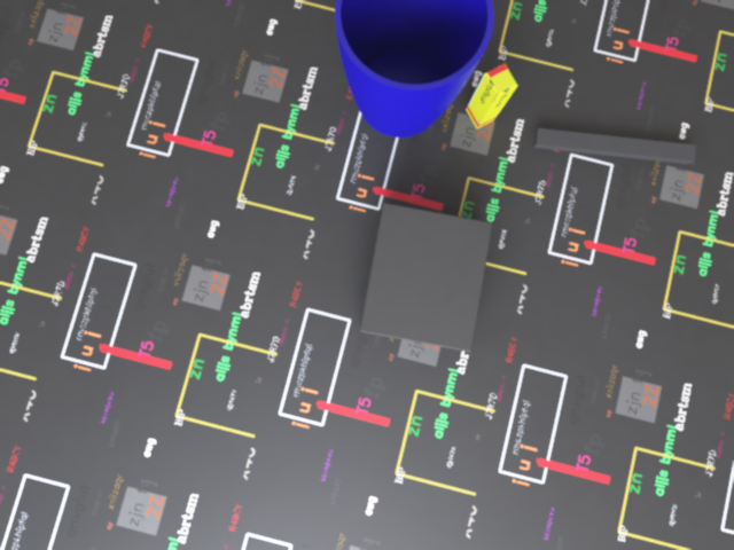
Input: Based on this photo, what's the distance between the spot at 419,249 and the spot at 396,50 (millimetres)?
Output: about 150 mm
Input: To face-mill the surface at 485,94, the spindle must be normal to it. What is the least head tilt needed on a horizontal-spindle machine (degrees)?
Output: about 0 degrees
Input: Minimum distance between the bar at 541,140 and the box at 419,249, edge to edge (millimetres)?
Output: about 73 mm
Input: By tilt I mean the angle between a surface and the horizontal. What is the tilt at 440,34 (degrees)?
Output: about 82 degrees
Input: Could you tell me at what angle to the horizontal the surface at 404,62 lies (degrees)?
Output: about 0 degrees
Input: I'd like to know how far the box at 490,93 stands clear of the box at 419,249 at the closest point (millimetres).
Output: about 73 mm
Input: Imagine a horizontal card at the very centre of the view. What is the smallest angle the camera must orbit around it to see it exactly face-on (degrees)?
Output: about 5 degrees
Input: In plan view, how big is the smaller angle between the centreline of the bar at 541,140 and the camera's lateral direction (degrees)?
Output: about 6 degrees
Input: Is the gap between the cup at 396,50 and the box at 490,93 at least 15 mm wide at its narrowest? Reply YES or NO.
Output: NO
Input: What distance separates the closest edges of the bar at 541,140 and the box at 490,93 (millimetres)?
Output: about 31 mm
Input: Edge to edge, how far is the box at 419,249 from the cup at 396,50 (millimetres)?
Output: about 51 mm
